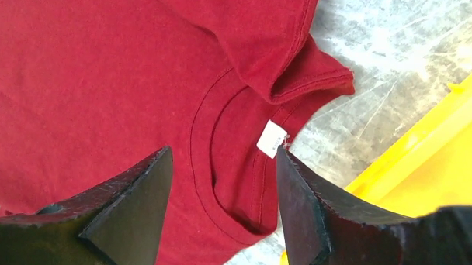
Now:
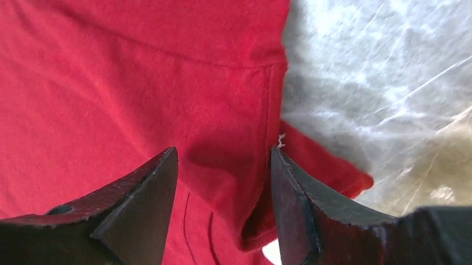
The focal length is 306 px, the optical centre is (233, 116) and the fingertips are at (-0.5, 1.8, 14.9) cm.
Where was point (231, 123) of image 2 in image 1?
[277, 14]
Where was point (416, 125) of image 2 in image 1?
[388, 57]
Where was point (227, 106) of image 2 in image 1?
[277, 3]
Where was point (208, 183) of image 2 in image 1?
[248, 56]
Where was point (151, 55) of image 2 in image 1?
out of view
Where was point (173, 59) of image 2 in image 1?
out of view
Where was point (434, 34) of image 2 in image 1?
out of view
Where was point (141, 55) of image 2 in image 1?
out of view
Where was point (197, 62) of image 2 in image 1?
out of view
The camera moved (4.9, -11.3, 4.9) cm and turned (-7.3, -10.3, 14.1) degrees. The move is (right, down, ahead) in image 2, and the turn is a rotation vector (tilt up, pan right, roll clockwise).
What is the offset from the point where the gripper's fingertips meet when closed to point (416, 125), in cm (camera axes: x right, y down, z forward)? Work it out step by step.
Match in image 1: (388, 57)
Lens distortion: small
With the camera's turn undone = (388, 57) rotated by (7.3, 10.3, -14.1) degrees = (445, -44)
Parallax in y = -44 - 125 = -169 px
Pixels from centre = -44 - 116 = -160 px
Depth = (focal length * move down - pixels from centre * move ahead) / parallax = (306 * (-11.3) - (-160) * 4.9) / (-169) = (-3457.8 - (-784)) / (-169) = -2673.8 / (-169) = 15.8 cm
Right of the camera = (x - centre x) * depth / focal length = (416 - 233) * 15.8 / 306 = 9.4 cm
Down from the camera = (y - centre y) * depth / focal length = (125 - 116) * 15.8 / 306 = 0.5 cm
Offset = (right, down, depth) - fingertips = (9.4, 0.5, 15.8) - (-0.5, 1.8, 14.9) = (9.9, -1.3, 0.9) cm
Between the fingers? no
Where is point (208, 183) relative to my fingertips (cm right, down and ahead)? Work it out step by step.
Match in image 1: (248, 56)
Lens distortion: small
With the camera's turn undone = (248, 56) rotated by (7.3, 10.3, -14.1) degrees = (284, 4)
Parallax in y = 4 - 183 = -179 px
Pixels from centre = 4 - 116 = -112 px
Depth = (focal length * move down - pixels from centre * move ahead) / parallax = (306 * (-11.3) - (-112) * 4.9) / (-179) = (-3457.8 - (-548.8)) / (-179) = -2909 / (-179) = 16.3 cm
Right of the camera = (x - centre x) * depth / focal length = (208 - 233) * 16.3 / 306 = -1.3 cm
Down from the camera = (y - centre y) * depth / focal length = (183 - 116) * 16.3 / 306 = 3.6 cm
Offset = (right, down, depth) - fingertips = (-1.3, 3.6, 16.3) - (-0.5, 1.8, 14.9) = (-0.8, 1.8, 1.4) cm
Between the fingers? no
